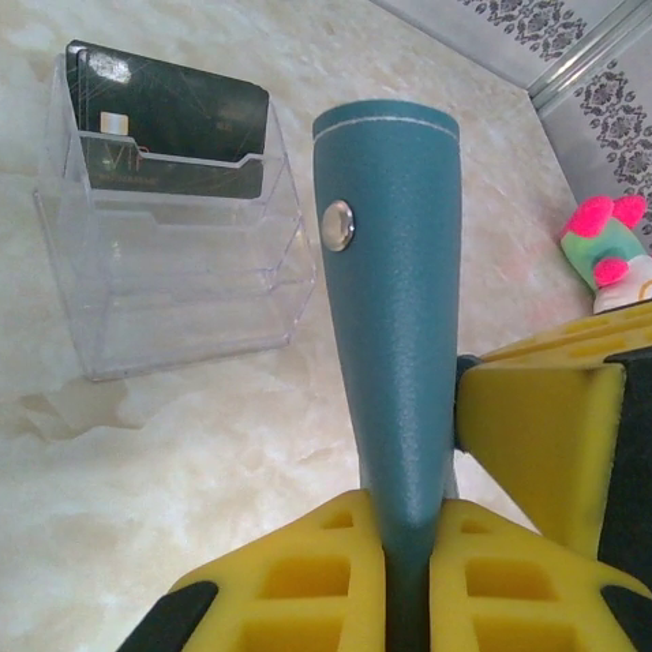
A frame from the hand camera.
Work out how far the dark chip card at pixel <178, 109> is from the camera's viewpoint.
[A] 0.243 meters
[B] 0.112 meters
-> [A]
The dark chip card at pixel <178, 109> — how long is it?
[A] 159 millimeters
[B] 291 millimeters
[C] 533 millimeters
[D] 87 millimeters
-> [D]
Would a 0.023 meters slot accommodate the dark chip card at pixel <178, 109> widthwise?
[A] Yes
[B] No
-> [B]
